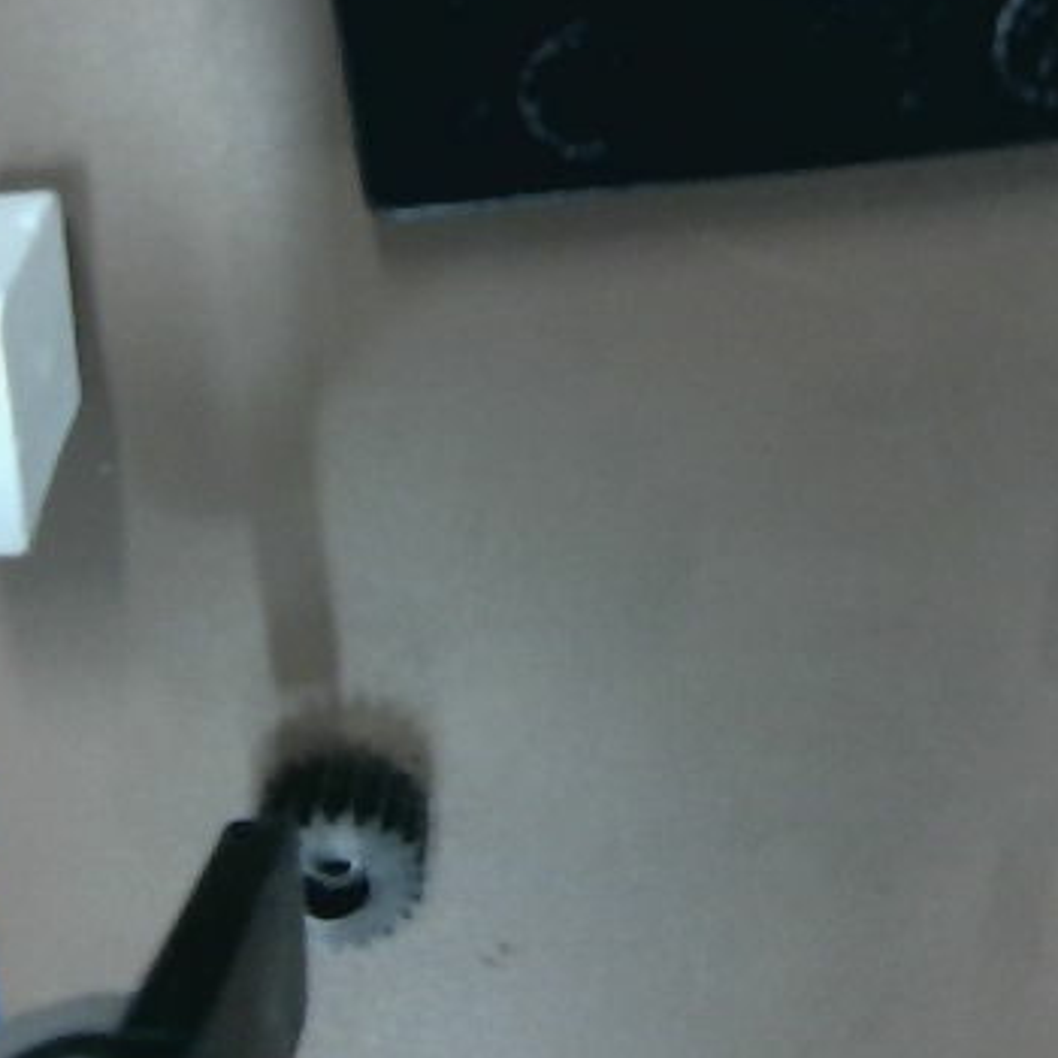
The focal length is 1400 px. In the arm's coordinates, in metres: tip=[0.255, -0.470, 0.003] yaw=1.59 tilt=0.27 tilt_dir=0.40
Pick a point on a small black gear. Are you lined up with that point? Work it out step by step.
Small black gear: pixel (352, 805)
Going straight down, the gripper lands at: (688, 774)
Offset right in the picture ≈ -0.040 m
Offset up in the picture ≈ 0.004 m
Picture right, in the arm's axes = (cos(yaw), sin(yaw)) = (cos(1.59), sin(1.59)) = (-0.019, 1.000)
Picture up, in the arm's axes = (-sin(yaw), cos(yaw)) = (-1.000, -0.019)
Move = offset right * picture right + offset up * picture up = -0.040 * (-0.019, 1.000) + 0.004 * (-1.000, -0.019) = (-0.003, -0.040) m
Target = tip + move = (0.255, -0.470) + (-0.003, -0.040) = (0.252, -0.510) m
Length of the move = sqrt((-0.003)^2 + (-0.040)^2) = 0.040 m
Lined up (within 0.02 m)? 0.040 >= 0.02, so no
